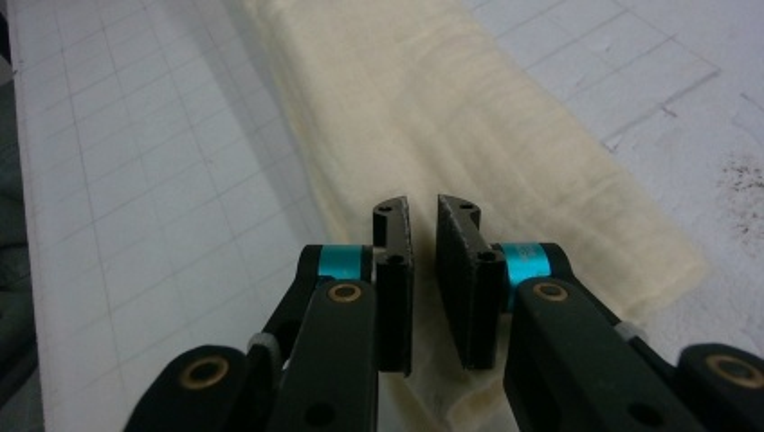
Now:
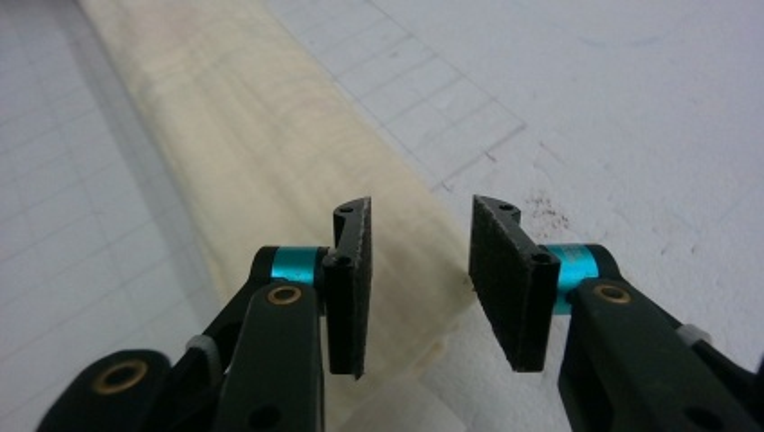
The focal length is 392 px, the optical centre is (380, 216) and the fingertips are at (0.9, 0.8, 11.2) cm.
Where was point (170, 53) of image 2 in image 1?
out of view
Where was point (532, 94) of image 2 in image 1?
[727, 32]
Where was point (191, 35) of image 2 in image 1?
out of view
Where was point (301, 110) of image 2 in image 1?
[443, 49]
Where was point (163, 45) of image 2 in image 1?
out of view
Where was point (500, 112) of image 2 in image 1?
[681, 55]
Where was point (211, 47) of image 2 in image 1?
out of view
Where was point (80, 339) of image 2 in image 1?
[193, 291]
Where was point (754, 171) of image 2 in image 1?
out of view
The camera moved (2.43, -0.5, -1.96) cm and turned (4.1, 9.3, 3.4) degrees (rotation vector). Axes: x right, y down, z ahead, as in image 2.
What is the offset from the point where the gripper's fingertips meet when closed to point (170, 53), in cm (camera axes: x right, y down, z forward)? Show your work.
Match in image 1: out of view, so can't triangulate
Depth ≈ 19.4 cm
Right of the camera ≈ -10.5 cm
Down from the camera ≈ -8.2 cm
From the fingertips = (right, down, depth) - fingertips = (-10.5, -8.2, 19.4) - (0.9, 0.8, 11.2) = (-11.4, -9.0, 8.2) cm
Is that point where the fingertips would close? no
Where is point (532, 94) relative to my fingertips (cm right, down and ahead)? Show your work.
Match in image 1: (727, 32)
Lens distortion: small
Without the rotation = (727, 32) rotated by (-4.1, -9.3, -3.4) degrees = (611, 68)
Parallax in x = 611 - 532 = 79 px
Pixels from centre = 611 - 380 = 231 px
Depth = (focal length × move right - pixels from centre × move ahead) / parallax = (392 × 2.43 - 231 × (-1.96)) / 79 = (952.56 - (-452.76)) / 79 = 1405.32 / 79 = 17.8 cm
Right of the camera = (x - centre x) × depth / focal length = (532 - 380) × 17.8 / 392 = 6.9 cm
Down from the camera = (y - centre y) × depth / focal length = (94 - 216) × 17.8 / 392 = -5.5 cm
From the fingertips = (right, down, depth) - fingertips = (6.9, -5.5, 17.8) - (0.9, 0.8, 11.2) = (6.0, -6.3, 6.6) cm
Is that point where the fingertips would close? no
